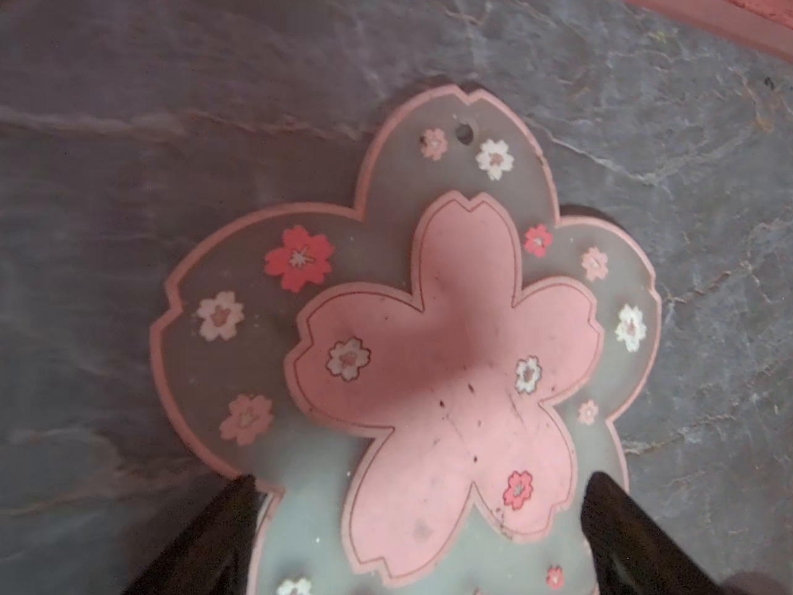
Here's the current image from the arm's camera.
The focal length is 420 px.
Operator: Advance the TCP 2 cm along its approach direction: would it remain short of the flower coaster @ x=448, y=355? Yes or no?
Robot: Yes
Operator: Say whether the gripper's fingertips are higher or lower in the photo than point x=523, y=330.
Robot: Lower
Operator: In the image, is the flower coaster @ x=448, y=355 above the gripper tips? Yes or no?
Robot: Yes
